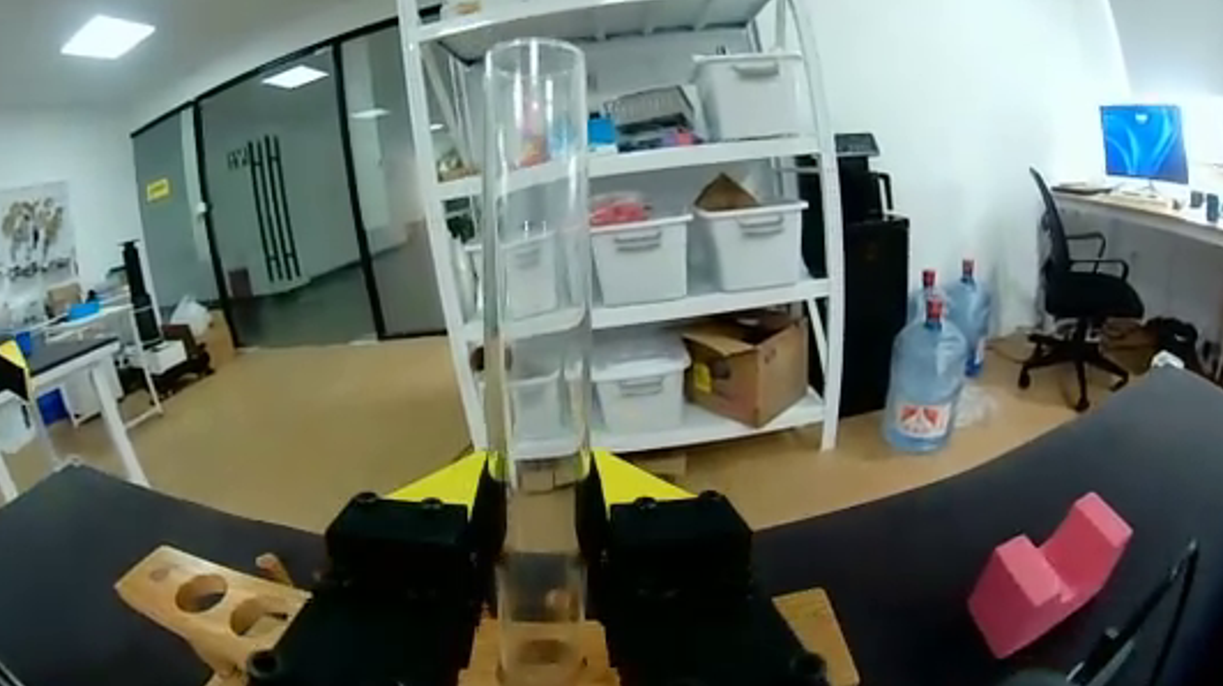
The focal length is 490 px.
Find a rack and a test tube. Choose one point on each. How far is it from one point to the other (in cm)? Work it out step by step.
Rack: pixel (666, 24), depth ≈ 148.8 cm
Test tube: pixel (537, 281), depth ≈ 9.3 cm
Difference across the image ≈ 96.0 cm
Depth difference = 148.8 − 9.3 = 139.5 cm
Distance = √(difference across the image² + depth difference²) = √(96.0² + 139.5²) = 169.3 cm
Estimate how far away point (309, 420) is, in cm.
221.6
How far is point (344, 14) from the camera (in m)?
2.972
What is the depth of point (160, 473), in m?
1.645
